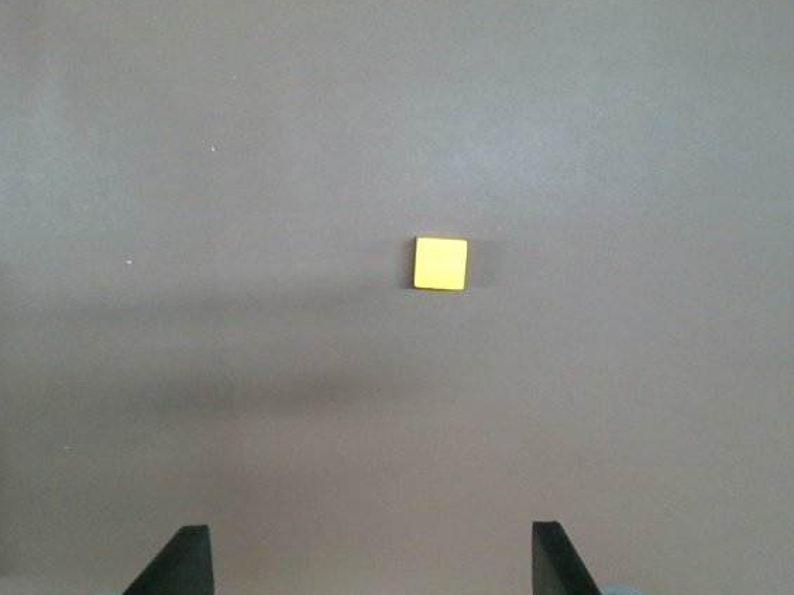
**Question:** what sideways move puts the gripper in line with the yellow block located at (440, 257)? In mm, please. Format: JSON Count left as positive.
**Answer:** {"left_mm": -47}

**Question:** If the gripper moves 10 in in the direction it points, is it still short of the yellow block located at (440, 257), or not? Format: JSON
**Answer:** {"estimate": true}

